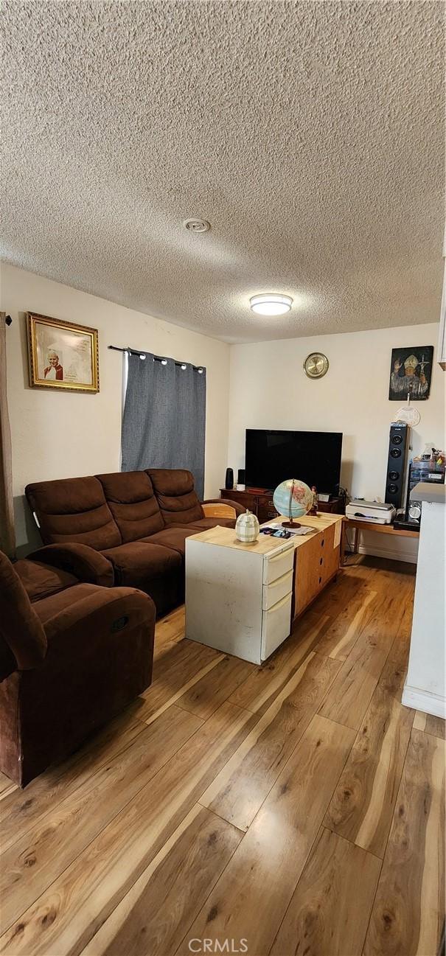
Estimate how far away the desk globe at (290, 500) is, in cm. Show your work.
Endpoints: (278, 514), (307, 485)
Real size: about 29.0 cm
Size in pixels = sqrt((307 - 278)^2 + (514 - 485)^2) = 41 px
Focal length: about 390 px
Depth = focal length * real size / size in pixels = 390 * 29.0 / 41 = 275.9 cm
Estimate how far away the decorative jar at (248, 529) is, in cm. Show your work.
Endpoints: (247, 510), (247, 543)
Real size: about 19.4 cm
Size in pixels = 543 - 510 = 33 px
Depth = focal length * real size / size in pixels = 390 * 19.4 / 33 = 229.3 cm
